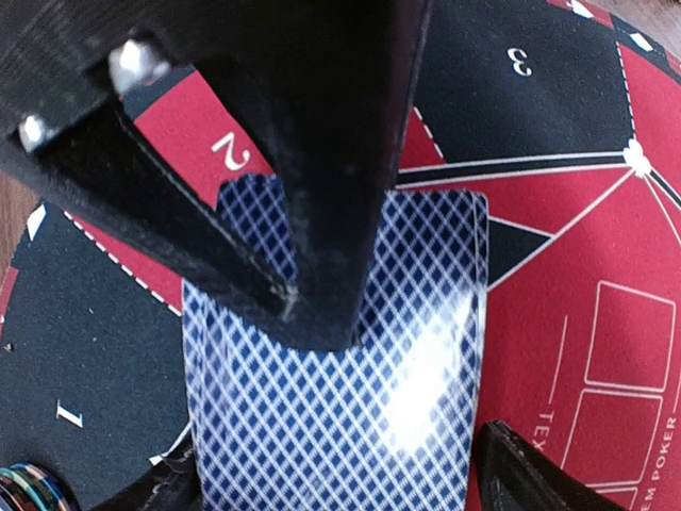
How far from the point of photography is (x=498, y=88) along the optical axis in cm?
11.7

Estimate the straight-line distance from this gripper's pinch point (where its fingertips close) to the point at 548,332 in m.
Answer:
0.069

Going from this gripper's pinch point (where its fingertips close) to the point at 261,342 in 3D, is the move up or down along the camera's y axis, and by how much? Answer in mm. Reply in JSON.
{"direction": "up", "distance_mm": 35}

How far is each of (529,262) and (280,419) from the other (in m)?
0.086

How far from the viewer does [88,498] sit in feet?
0.284

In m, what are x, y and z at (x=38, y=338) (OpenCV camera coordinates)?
(-0.114, 0.032, 0.098)

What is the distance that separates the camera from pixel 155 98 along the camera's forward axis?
0.116 metres

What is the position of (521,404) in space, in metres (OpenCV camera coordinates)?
(0.054, 0.047, 0.096)

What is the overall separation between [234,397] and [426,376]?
4.2cm

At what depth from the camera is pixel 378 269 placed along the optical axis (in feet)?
0.259

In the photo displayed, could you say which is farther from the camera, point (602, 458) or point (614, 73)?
point (614, 73)

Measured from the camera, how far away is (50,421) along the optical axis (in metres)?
0.092

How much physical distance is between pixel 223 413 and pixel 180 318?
1.61 inches

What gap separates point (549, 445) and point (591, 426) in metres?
0.018

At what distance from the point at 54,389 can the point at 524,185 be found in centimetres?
18.0

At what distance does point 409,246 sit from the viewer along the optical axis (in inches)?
3.15

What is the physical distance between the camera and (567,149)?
11.2 centimetres

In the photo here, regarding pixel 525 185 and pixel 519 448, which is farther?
pixel 525 185

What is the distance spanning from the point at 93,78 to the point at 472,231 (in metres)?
0.077

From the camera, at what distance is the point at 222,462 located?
0.224ft

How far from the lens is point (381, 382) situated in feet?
0.245

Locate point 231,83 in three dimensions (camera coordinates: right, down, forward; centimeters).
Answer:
(-2.9, -4.2, 8.1)

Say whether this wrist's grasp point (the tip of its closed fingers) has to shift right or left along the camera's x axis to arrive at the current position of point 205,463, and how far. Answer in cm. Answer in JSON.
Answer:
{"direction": "left", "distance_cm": 3.3}

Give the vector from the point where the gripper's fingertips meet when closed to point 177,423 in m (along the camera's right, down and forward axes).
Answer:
(-0.053, -0.002, 0.002)

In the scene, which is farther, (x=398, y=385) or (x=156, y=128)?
(x=156, y=128)
